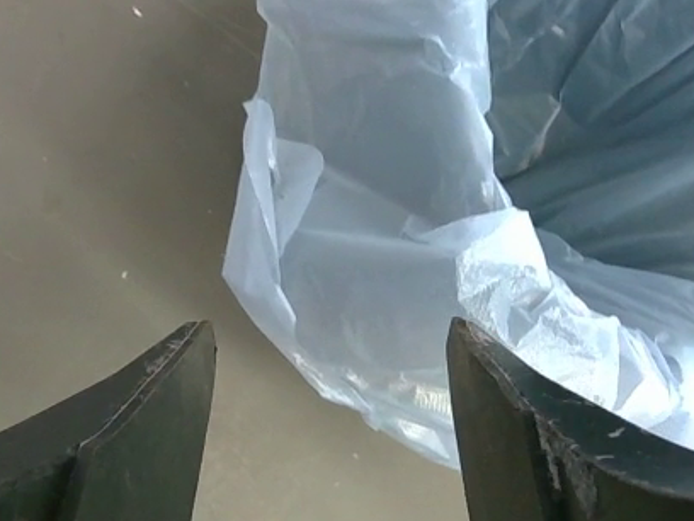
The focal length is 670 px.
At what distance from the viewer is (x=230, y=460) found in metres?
0.397

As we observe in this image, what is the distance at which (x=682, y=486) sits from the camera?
6.3cm

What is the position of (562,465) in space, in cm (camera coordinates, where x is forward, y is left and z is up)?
(7.7, -2.5, -2.4)

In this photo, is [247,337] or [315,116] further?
[247,337]

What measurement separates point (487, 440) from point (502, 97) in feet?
0.985

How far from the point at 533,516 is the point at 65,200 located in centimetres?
34.6

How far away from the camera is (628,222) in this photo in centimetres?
31.5

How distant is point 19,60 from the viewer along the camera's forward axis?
1.206ft

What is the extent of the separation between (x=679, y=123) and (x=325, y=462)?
278 millimetres

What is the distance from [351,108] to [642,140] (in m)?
0.200

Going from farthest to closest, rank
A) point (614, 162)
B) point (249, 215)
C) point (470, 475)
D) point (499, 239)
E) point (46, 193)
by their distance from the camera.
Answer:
1. point (46, 193)
2. point (614, 162)
3. point (249, 215)
4. point (499, 239)
5. point (470, 475)

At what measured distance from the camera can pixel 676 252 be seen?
29.7 centimetres

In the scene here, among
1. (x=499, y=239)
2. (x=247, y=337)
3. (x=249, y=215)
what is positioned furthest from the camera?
(x=247, y=337)

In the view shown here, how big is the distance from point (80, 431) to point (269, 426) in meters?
0.334

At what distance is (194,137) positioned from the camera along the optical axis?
1.331 feet

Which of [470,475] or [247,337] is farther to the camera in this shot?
[247,337]

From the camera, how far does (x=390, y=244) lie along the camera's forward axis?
0.607ft

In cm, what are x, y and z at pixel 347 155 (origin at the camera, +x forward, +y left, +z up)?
(20.8, 0.0, 3.3)

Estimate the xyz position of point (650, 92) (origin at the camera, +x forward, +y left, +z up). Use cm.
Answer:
(33.3, -15.1, 8.3)

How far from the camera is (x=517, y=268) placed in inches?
6.94

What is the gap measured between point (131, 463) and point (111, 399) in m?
0.012

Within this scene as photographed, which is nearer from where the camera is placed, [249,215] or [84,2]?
[249,215]

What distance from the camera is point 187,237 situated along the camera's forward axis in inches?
15.70
